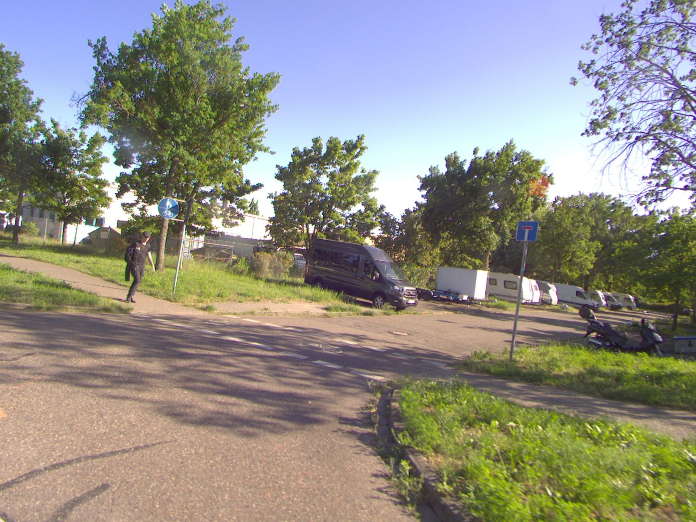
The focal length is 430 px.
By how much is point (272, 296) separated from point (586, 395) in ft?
36.4

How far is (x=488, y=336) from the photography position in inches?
583

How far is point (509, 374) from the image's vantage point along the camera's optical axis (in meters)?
8.16

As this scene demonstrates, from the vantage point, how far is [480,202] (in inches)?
1169

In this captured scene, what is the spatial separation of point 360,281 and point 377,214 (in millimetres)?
10178

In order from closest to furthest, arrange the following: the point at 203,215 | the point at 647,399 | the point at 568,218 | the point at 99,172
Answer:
1. the point at 647,399
2. the point at 203,215
3. the point at 99,172
4. the point at 568,218

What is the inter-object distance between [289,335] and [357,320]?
544 centimetres

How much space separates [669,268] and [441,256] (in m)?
18.6

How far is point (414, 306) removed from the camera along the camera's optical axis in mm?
19087

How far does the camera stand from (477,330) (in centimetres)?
1591

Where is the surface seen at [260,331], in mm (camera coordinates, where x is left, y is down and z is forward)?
(1953, 1514, 9415)

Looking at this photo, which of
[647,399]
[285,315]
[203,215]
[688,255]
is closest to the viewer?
[647,399]

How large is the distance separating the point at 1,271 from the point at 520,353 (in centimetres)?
1411

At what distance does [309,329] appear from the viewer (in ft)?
35.5

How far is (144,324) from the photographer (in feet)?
27.3

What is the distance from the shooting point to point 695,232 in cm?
2400

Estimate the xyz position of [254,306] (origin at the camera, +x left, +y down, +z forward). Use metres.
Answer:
(2.99, 1.39, 13.49)

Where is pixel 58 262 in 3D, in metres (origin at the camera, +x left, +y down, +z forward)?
(10.95, 0.04, 15.63)

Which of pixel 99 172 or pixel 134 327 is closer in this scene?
pixel 134 327

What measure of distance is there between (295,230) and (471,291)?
13.0 m

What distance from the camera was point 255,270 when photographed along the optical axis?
2334 centimetres

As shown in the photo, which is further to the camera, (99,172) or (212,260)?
(99,172)

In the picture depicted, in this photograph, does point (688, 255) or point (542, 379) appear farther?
point (688, 255)
